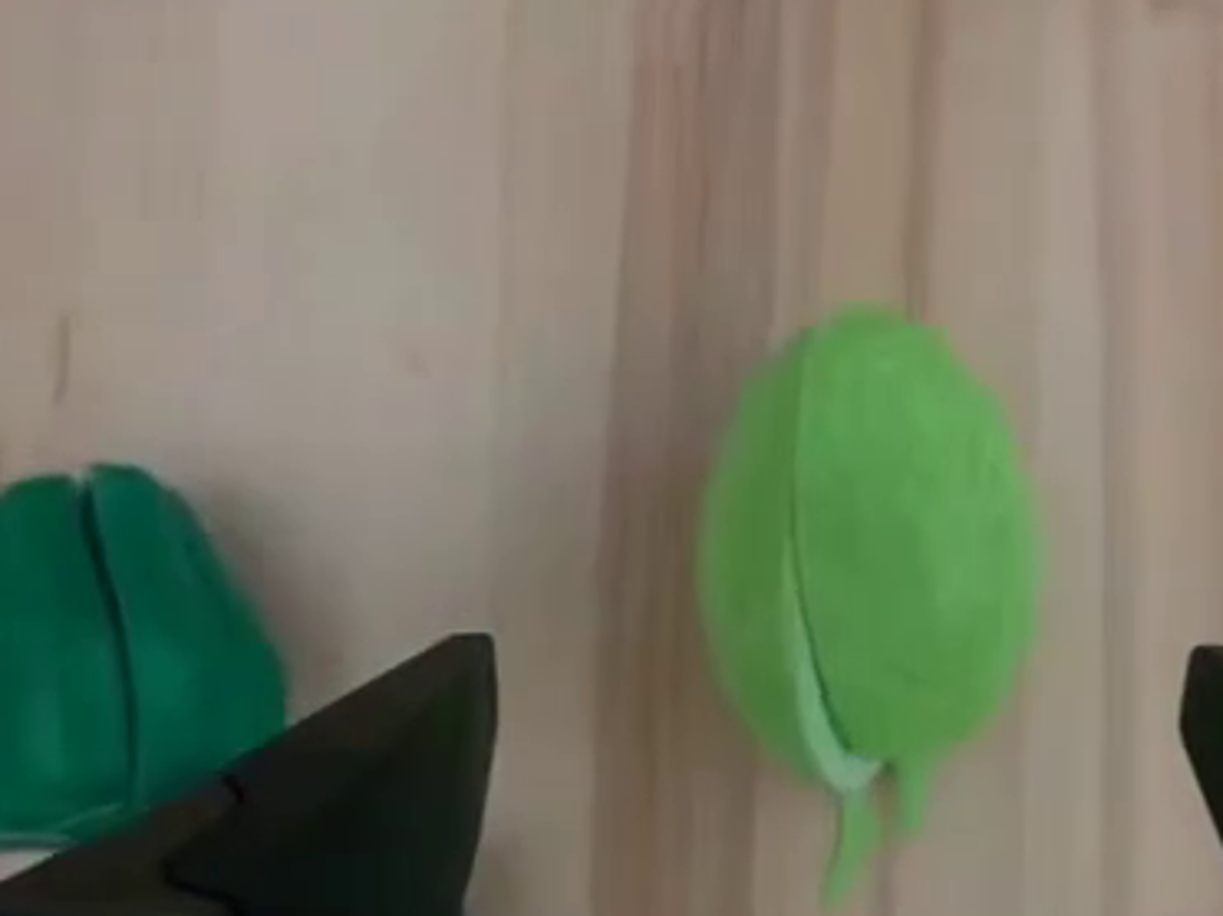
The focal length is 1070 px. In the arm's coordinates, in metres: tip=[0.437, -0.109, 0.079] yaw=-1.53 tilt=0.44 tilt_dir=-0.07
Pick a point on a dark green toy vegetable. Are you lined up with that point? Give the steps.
Dark green toy vegetable: at (97, 677)
Where the gripper would land: (796, 663)
Error right in the image ≈ -0.091 m
Error up in the image ≈ -0.002 m
Image right, in the arm's axes = (cos(yaw), sin(yaw)) = (cos(-1.53), sin(-1.53)) = (0.041, -0.999)
Image up, in the arm's axes = (-sin(yaw), cos(yaw)) = (0.999, 0.041)
Move = error right × image right + error up × image up = -0.091 × (0.041, -0.999) + (-0.002) × (0.999, 0.041) = (-0.006, 0.091) m
Goal = tip + move = (0.437, -0.109) + (-0.006, 0.091) = (0.431, -0.018) m
Distance to move = √((-0.006)² + 0.091²) = 0.091 m
Lined up (within 0.02 m)? 0.091 ≥ 0.02, so no
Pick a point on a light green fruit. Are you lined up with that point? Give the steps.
Light green fruit: at (865, 568)
Where the gripper would land: (796, 663)
Error right in the image ≈ 0.009 m
Error up in the image ≈ 0.013 m
Image right, in the arm's axes = (cos(yaw), sin(yaw)) = (cos(-1.53), sin(-1.53)) = (0.041, -0.999)
Image up, in the arm's axes = (-sin(yaw), cos(yaw)) = (0.999, 0.041)
Move = error right × image right + error up × image up = 0.009 × (0.041, -0.999) + 0.013 × (0.999, 0.041) = (0.013, -0.008) m
Goal = tip + move = (0.437, -0.109) + (0.013, -0.008) = (0.450, -0.117) m
Distance to move = √(0.013² + (-0.008)²) = 0.015 m
Lined up (within 0.02 m)? 0.015 < 0.02, so yes
